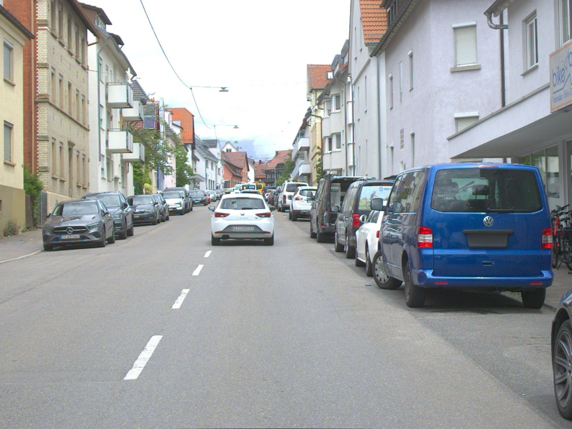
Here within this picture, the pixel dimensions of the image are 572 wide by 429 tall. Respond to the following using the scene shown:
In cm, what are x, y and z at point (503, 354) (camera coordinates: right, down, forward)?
(211, 134, 1192)

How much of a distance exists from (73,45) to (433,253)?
42940 mm

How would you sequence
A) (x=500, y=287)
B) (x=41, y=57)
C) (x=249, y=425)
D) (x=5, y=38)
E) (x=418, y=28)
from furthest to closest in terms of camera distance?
(x=41, y=57) → (x=418, y=28) → (x=5, y=38) → (x=500, y=287) → (x=249, y=425)

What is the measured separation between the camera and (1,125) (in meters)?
40.7

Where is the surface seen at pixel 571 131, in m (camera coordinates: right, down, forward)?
(5.42, -1.57, 23.35)

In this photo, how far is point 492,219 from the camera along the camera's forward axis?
51.8 feet

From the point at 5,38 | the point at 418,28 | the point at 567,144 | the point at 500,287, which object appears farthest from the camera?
the point at 418,28

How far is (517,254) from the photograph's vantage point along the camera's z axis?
15.8m

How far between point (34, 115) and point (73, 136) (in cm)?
992

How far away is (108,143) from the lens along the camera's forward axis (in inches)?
2757

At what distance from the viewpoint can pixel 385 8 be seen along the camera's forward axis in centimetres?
6162

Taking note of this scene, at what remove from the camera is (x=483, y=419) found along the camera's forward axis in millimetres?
8294

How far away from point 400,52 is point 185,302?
3694cm

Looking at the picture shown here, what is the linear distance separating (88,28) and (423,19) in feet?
73.9

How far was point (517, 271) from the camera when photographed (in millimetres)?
15771

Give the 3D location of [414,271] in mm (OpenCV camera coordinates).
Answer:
(1781, 782, 16983)

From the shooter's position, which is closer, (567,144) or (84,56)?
(567,144)

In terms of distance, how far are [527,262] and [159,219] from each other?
138ft

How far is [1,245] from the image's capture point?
125ft

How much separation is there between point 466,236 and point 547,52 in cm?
1297

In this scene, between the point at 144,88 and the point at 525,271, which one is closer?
the point at 525,271

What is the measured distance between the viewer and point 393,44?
163 ft

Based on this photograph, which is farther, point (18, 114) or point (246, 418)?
point (18, 114)
